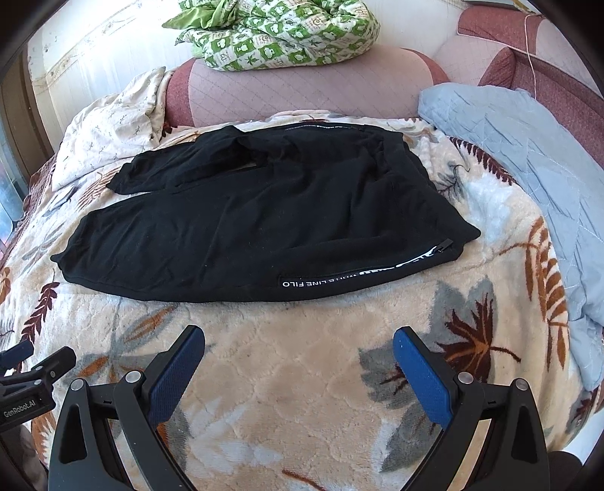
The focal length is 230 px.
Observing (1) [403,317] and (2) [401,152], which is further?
(2) [401,152]

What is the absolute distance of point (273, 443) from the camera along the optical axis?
0.11 m

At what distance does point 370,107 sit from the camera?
0.46 metres

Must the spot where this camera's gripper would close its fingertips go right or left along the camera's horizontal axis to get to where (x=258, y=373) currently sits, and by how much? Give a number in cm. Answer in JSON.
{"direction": "left", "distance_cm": 2.7}

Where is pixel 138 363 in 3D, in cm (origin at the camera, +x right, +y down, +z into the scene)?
(-12.7, 8.1, 13.8)

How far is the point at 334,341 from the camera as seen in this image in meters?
0.15

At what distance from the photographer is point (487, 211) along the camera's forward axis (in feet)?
0.66

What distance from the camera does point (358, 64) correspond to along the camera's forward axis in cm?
39.0

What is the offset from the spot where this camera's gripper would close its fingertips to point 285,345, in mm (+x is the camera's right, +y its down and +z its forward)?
(-10, 21, 20)

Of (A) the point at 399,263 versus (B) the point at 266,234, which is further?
(B) the point at 266,234

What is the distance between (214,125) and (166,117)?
14.9cm

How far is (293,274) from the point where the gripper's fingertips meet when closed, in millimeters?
49

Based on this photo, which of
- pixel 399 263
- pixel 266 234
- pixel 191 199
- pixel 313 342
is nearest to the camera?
pixel 313 342

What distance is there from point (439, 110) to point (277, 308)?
20.45 inches

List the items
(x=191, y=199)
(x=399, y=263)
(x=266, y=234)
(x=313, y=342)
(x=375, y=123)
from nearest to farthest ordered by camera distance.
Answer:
(x=313, y=342)
(x=399, y=263)
(x=266, y=234)
(x=191, y=199)
(x=375, y=123)

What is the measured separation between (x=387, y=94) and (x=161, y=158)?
53.2 cm

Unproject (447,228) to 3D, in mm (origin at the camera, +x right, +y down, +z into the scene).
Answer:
(150, -32, 197)

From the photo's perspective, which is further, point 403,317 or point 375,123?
point 375,123

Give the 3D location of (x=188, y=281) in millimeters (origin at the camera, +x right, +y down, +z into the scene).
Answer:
(-91, 17, 177)

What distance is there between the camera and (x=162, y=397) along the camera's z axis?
0.06m

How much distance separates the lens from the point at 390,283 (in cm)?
17.6

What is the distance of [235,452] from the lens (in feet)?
0.33

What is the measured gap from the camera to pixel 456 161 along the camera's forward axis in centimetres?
27.0

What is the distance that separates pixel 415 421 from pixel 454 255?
0.14 metres

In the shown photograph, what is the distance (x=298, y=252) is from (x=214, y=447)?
154 mm

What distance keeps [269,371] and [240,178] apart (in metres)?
0.23

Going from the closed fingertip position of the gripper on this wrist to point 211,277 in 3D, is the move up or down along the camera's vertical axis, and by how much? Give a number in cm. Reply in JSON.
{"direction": "up", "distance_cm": 2.3}
